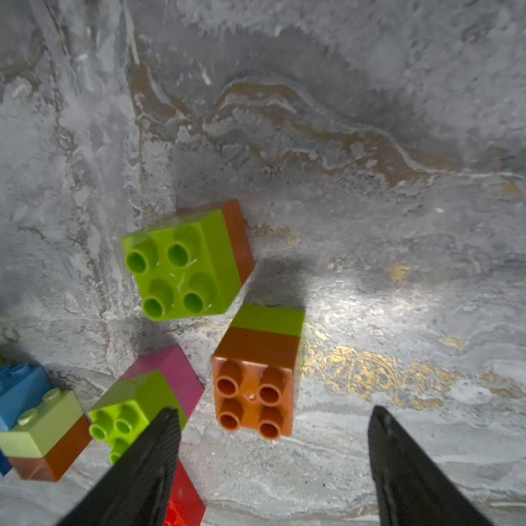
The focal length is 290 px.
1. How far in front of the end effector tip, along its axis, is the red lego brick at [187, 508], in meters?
Looks like 0.040 m.
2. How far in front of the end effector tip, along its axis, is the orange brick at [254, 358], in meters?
Looks like 0.020 m.
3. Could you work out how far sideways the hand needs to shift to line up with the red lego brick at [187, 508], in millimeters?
Best guess: 58 mm to the left.
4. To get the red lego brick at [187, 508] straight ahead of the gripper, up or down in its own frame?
Move the gripper down.
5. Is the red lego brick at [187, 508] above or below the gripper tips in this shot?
The red lego brick at [187, 508] appears below the gripper tips in the shot.
